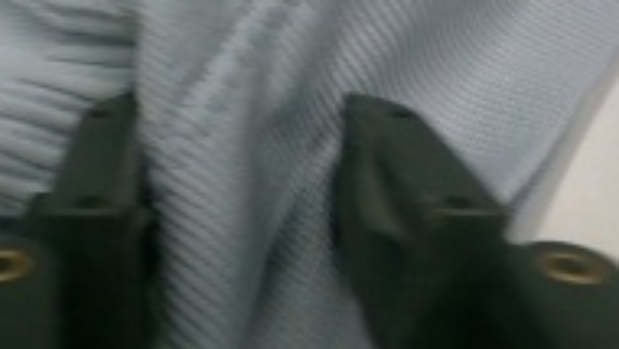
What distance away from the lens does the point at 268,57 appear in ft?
0.33

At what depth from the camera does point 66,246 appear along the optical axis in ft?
0.24

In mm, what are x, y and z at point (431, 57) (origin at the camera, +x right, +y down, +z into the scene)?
(19, -18, 116)

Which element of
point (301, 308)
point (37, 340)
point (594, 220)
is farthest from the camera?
point (594, 220)

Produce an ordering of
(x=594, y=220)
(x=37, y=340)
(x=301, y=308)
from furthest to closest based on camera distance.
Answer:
(x=594, y=220), (x=301, y=308), (x=37, y=340)

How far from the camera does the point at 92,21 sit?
4.10 inches

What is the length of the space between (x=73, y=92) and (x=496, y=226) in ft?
0.20

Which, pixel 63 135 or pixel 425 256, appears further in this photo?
pixel 63 135

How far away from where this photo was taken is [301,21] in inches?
4.08

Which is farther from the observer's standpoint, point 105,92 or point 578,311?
point 105,92

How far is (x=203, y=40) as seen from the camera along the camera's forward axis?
3.91 inches

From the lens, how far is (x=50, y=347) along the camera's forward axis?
0.06 meters

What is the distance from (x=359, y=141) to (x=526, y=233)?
2.8 cm

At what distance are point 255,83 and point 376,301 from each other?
0.04 m

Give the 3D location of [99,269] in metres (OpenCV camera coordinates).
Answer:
(-0.023, 0.010, 0.074)

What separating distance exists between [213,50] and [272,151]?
16 mm

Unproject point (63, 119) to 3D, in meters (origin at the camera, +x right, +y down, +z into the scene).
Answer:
(-0.035, -0.008, 0.098)

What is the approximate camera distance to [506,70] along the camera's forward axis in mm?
118

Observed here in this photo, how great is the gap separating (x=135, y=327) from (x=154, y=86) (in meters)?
0.04

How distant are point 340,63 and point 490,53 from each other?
27 mm

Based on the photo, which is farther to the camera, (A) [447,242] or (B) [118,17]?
(B) [118,17]

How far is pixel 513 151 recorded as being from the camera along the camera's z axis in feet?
0.36

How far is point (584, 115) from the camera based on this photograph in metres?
0.12
